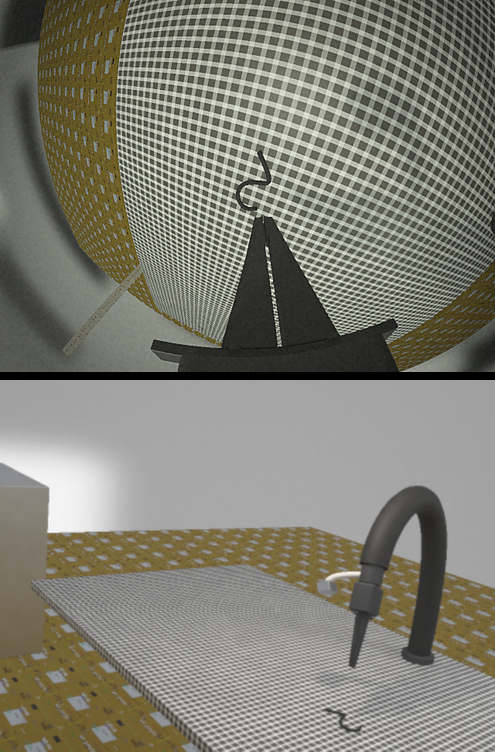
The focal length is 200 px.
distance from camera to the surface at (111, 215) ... 203 cm
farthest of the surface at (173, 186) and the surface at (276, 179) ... The surface at (173, 186)
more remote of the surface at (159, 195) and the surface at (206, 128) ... The surface at (159, 195)
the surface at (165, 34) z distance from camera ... 21 cm
